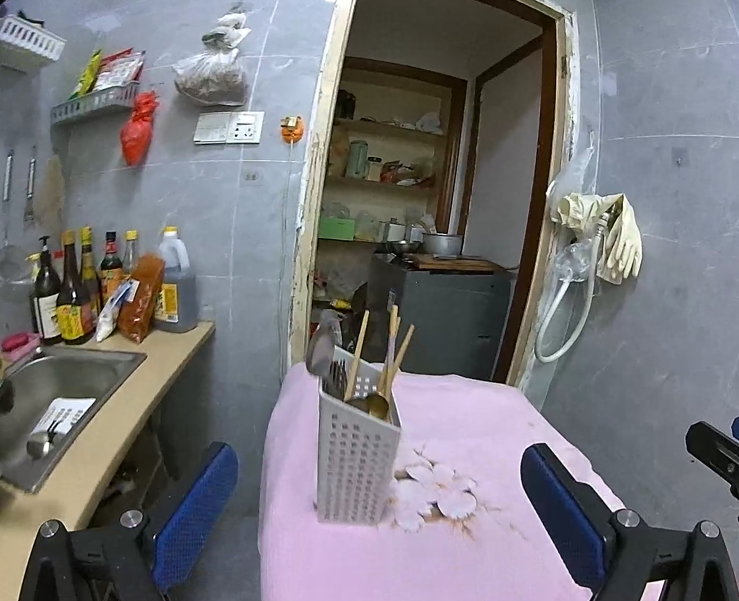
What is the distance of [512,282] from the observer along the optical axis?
1380 millimetres

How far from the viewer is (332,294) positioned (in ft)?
7.126

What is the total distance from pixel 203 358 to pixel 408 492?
709 millimetres

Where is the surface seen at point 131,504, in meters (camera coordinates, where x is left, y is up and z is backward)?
(0.598, -0.470, -0.574)

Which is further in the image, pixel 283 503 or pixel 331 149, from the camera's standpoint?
pixel 331 149

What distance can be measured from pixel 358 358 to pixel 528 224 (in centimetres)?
91.9

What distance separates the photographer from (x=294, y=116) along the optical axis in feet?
2.448

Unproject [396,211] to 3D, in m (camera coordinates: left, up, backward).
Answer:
(-0.173, 0.589, -2.203)

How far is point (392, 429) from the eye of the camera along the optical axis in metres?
0.276

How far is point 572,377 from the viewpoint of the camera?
36.45 inches

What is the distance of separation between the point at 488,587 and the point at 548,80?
1321mm

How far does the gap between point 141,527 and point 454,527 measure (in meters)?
0.360

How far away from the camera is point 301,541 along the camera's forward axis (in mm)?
277

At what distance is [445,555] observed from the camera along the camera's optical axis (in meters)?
0.274

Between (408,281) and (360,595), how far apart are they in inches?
43.66

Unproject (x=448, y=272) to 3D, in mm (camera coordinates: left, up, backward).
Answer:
(-304, 112, -1308)

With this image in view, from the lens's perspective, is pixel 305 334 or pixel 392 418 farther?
pixel 305 334

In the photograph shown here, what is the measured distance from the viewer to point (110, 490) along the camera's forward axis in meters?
0.570

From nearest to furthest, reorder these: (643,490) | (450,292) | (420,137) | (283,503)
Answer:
(283,503) < (643,490) < (450,292) < (420,137)

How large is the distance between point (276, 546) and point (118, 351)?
0.573 m

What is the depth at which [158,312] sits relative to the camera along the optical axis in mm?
715

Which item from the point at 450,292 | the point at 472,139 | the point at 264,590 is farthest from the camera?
the point at 472,139

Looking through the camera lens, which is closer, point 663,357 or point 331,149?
point 663,357
